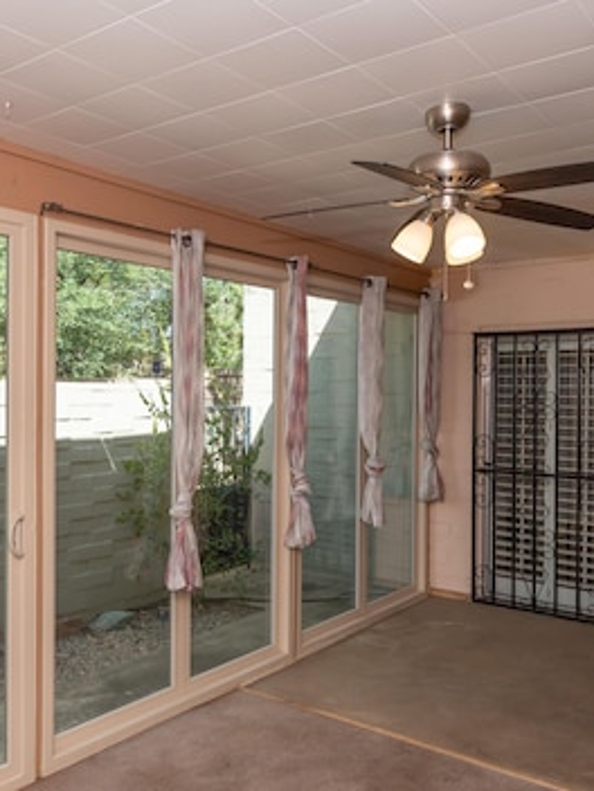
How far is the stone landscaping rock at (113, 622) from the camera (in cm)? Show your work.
Opposite edges: (88, 626), (134, 615)
Physical size ≈ 21.8 cm
Size in pixels = √((134 - 88)² + (626 - 615)²) = 47 px
Focal length ≈ 790 px
Depth = focal length × physical size / size in pixels = 790 × 21.8 / 47 = 366.4 cm
